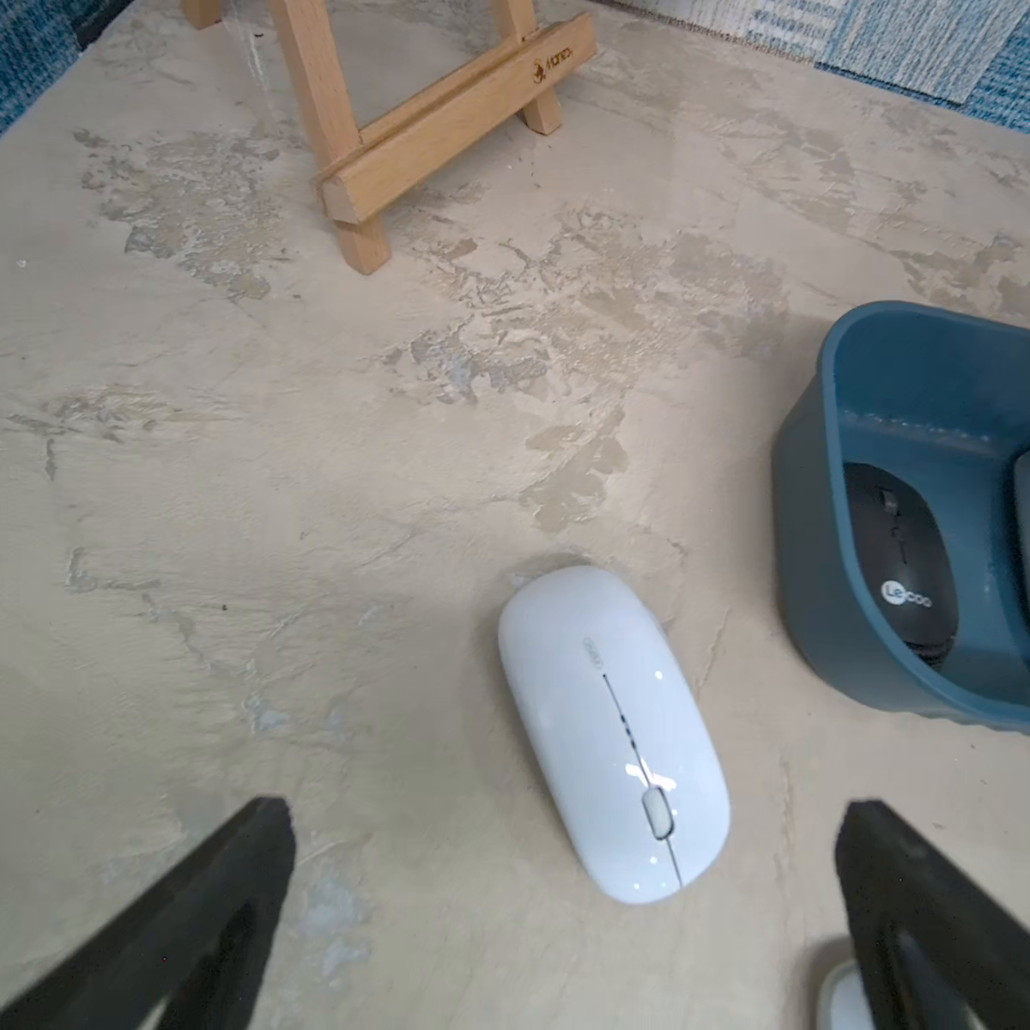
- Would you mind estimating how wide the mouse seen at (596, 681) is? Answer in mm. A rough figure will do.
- Approximately 56 mm.
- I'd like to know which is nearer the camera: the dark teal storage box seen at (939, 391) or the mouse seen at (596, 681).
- The mouse, by the look of it.
